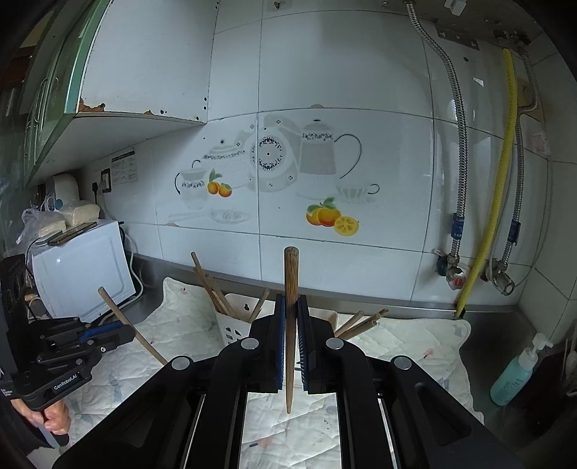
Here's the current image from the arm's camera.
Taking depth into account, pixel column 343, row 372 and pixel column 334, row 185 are 35.9 centimeters apart.
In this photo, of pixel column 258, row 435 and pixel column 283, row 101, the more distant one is pixel column 283, row 101.
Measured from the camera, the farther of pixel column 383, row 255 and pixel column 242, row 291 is pixel column 242, row 291.
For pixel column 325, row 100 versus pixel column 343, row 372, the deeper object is pixel column 325, row 100.
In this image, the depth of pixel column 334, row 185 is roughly 38.3 centimeters.
